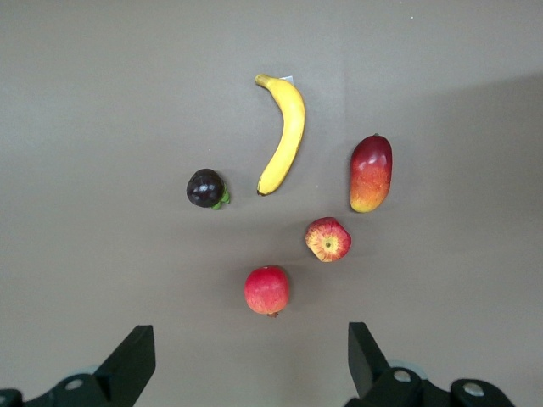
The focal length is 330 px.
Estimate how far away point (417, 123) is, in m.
0.523
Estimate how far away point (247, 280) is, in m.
0.551
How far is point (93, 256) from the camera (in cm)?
60.0
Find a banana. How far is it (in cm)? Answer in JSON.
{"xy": [287, 97], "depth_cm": 50.0}
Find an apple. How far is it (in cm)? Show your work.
Pixel: (327, 237)
Opposite edges: (313, 222), (342, 256)
Apparent size = sqrt((342 - 313)**2 + (256 - 222)**2) = 45 px
True size ~ 7.0 cm
Distance = focal length * true size / apparent size = 330 * 7.0 / 45 = 51.3 cm
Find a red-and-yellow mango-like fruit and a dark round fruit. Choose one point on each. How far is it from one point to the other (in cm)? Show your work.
Red-and-yellow mango-like fruit: at (372, 154), depth ~ 48.4 cm
Dark round fruit: at (206, 186), depth ~ 51.2 cm
Gap across the image ~ 25.3 cm
Depth gap = 51.2 - 48.4 = 2.8 cm
Total distance = sqrt(gap across the image**2 + depth gap**2) = sqrt(25.3**2 + 2.8**2) = 25.5 cm
